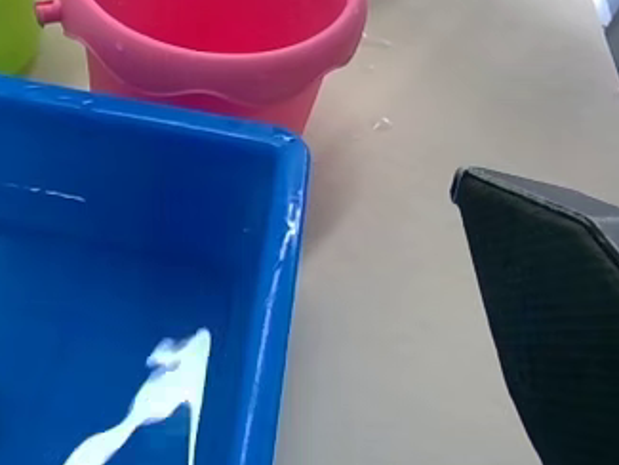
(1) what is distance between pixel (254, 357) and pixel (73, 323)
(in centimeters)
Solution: 8.5 centimeters.
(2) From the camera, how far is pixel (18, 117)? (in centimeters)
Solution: 22.2 centimeters.
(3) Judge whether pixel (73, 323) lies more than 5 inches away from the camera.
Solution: Yes.
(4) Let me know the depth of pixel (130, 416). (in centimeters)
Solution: 23.0 centimeters.
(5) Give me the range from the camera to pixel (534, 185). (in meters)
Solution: 0.092 meters.
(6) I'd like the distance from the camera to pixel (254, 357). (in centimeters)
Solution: 18.8 centimeters.
